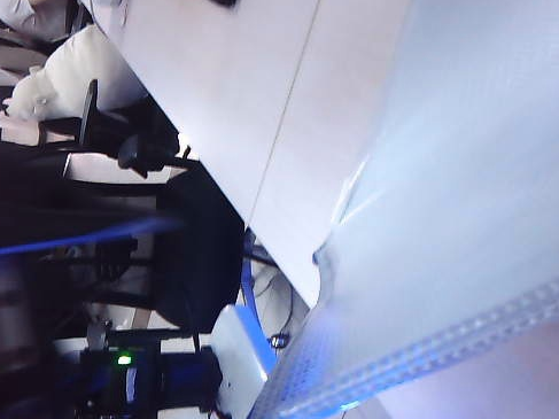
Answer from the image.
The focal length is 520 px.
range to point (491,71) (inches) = 11.9
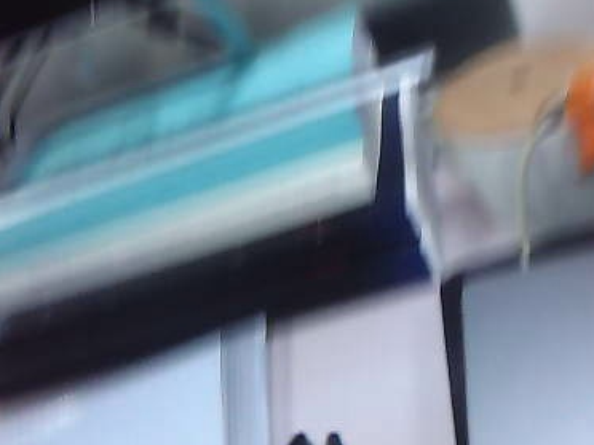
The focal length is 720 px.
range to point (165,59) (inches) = 23.0
